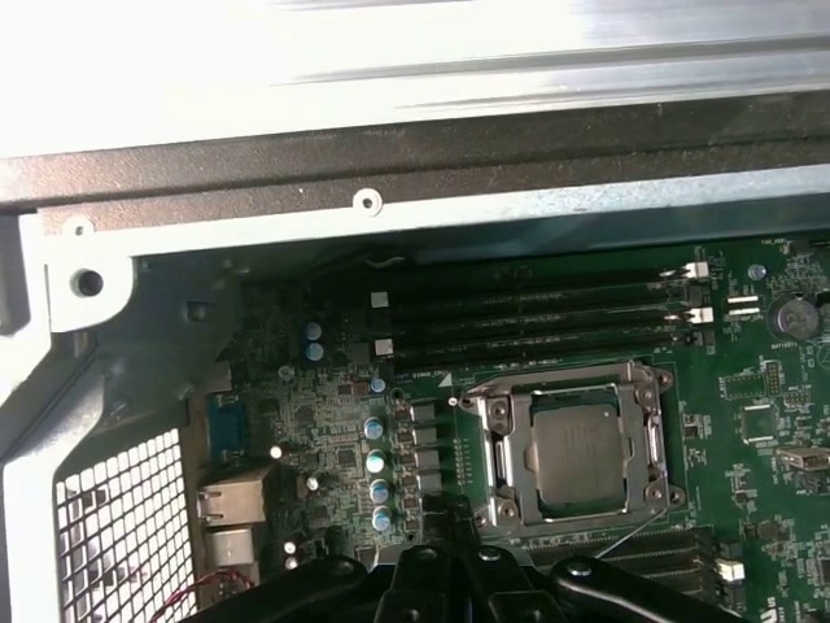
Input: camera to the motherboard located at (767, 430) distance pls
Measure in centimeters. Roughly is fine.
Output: It's roughly 24 cm from the lens.
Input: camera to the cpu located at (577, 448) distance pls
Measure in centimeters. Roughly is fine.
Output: It's roughly 23 cm from the lens.
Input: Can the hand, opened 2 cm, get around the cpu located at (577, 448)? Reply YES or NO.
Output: NO
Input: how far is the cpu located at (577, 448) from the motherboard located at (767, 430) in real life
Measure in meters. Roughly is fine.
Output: Around 0.10 m.
